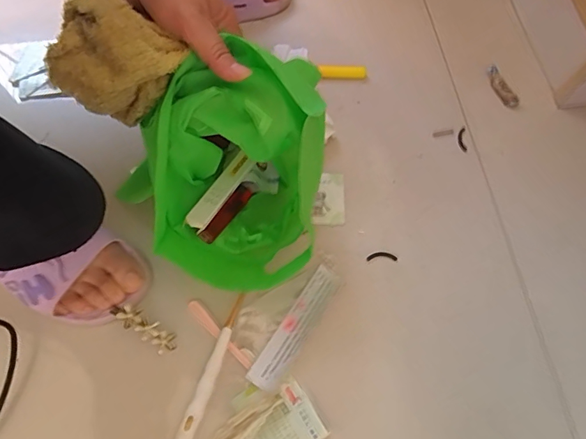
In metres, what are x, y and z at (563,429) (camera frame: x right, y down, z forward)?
(0.237, 0.184, 0.391)

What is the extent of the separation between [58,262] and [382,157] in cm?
34.7

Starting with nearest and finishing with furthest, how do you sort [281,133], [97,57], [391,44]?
[97,57] → [281,133] → [391,44]

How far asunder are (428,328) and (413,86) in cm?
29.3

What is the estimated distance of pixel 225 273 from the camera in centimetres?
39.8

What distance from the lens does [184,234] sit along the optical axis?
408mm

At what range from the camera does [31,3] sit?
0.601 metres

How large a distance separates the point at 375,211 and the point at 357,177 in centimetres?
4.5

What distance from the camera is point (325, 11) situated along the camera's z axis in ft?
1.944

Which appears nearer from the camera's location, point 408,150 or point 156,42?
point 156,42

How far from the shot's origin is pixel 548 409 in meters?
0.395

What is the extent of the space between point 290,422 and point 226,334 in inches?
3.76

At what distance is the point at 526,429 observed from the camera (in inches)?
15.35

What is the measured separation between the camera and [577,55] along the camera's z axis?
0.513 m

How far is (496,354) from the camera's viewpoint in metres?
0.415

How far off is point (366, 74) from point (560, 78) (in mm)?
242

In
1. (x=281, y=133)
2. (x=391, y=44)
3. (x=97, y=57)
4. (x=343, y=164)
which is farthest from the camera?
(x=391, y=44)

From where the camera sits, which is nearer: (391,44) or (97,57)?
(97,57)

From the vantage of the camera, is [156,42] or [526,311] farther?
[526,311]

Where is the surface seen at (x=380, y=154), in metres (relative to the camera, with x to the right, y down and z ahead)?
(0.100, -0.075, 0.507)

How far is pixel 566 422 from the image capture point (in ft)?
1.301

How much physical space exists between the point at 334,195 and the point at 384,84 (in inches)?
6.43

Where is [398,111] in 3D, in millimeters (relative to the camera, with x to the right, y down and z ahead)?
(125, -127, 526)
